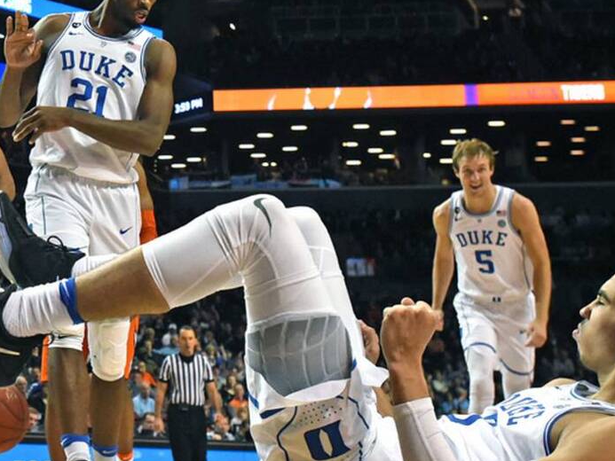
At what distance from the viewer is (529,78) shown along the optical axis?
32.0 metres

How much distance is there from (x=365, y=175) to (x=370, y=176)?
153 millimetres

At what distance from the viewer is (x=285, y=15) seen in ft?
118

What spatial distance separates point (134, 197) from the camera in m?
5.40

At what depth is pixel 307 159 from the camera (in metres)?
35.3

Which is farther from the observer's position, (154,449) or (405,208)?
(405,208)

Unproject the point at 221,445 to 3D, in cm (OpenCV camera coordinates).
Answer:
(-97, 243, 1349)

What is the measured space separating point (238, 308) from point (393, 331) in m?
25.5

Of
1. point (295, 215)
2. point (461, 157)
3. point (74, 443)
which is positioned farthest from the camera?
point (461, 157)

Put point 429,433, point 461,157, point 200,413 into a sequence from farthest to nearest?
1. point 200,413
2. point 461,157
3. point 429,433

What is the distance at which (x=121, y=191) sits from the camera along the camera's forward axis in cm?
533

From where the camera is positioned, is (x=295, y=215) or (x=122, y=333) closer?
(x=295, y=215)

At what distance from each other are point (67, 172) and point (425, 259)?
86.6 ft

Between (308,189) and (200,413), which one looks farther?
(308,189)

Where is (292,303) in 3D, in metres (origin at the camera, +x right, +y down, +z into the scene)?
(-0.04, 0.18, 2.97)

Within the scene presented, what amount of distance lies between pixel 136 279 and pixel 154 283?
5 cm

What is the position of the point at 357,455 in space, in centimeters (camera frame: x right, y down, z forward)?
(12, 56, 297)

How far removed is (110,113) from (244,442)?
9474 millimetres

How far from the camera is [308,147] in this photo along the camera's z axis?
3637 cm

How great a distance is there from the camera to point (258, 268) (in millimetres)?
2996

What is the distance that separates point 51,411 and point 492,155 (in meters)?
3.55

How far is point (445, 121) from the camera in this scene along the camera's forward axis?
113ft

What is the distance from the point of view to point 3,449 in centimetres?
497
